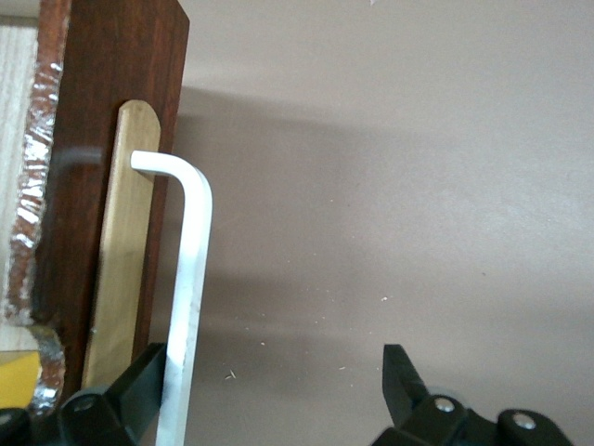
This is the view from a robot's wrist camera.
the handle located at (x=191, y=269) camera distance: 141 millimeters
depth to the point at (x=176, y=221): 301 millimeters
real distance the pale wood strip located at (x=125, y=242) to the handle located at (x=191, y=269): 34 millimeters
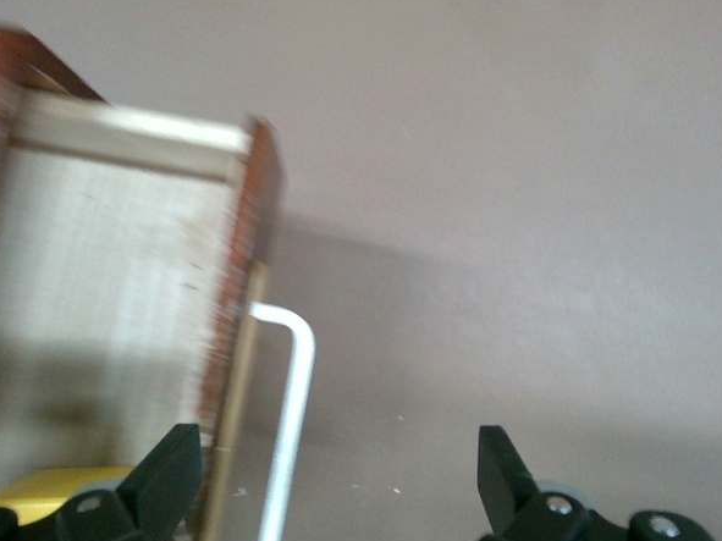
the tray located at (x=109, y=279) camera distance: 257 millimeters
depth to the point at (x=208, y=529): 213 millimeters
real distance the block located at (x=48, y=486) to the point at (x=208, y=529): 77 millimeters
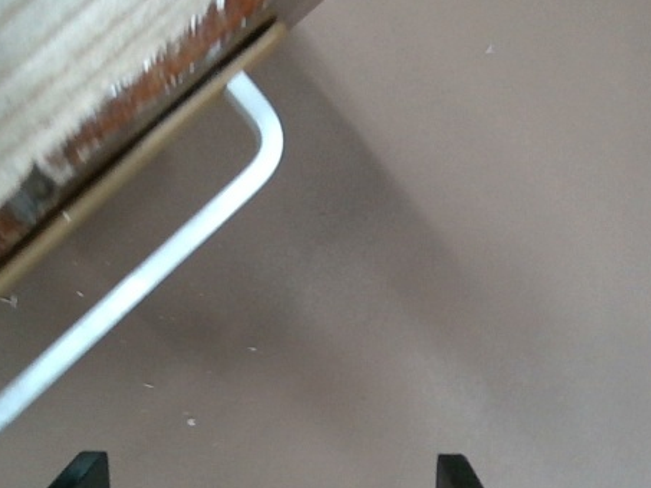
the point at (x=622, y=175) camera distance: 382 millimeters
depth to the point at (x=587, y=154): 376 millimeters
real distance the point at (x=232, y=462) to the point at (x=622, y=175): 316 millimeters
